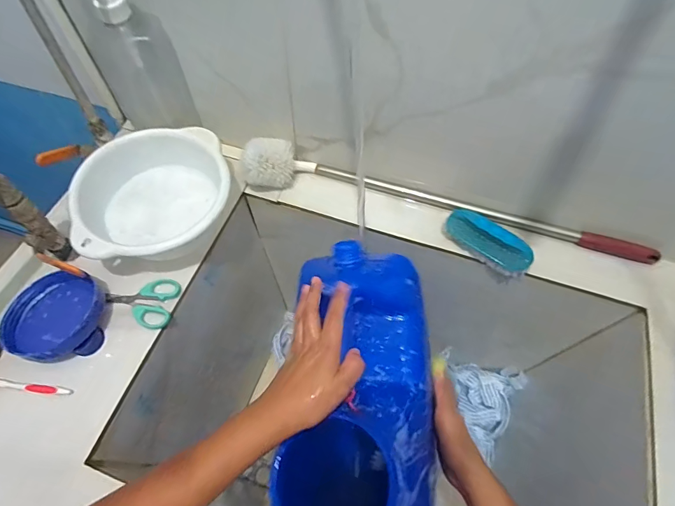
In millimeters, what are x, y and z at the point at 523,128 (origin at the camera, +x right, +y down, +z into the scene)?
(216, -143, 467)

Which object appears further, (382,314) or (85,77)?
(85,77)

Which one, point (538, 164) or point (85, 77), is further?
point (85, 77)

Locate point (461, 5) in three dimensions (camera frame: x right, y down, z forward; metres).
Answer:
(0.121, -0.243, 0.398)

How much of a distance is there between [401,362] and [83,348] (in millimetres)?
392

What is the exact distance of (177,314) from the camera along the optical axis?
52.6 centimetres

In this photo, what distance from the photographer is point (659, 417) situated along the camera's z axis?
460 millimetres

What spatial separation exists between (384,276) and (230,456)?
24.7cm

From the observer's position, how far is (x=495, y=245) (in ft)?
1.771

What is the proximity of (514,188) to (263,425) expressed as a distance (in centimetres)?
42.4

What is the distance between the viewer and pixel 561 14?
0.370m

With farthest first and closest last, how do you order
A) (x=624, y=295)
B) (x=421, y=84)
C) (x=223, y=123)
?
(x=223, y=123), (x=624, y=295), (x=421, y=84)

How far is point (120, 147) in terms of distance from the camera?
0.543 meters

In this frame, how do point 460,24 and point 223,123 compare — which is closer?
point 460,24

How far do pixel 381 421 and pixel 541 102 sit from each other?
0.378 meters

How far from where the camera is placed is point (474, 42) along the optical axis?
0.419 m

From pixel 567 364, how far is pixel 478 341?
0.185 m

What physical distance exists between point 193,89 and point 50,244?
300 millimetres

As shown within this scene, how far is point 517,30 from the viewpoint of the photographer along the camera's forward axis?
1.299ft

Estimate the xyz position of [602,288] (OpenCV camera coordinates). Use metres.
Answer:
(0.365, 0.050, 0.549)

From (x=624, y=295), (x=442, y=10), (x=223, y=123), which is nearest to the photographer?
(x=442, y=10)

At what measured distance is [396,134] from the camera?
0.534m

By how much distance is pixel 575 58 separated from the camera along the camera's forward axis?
1.281ft
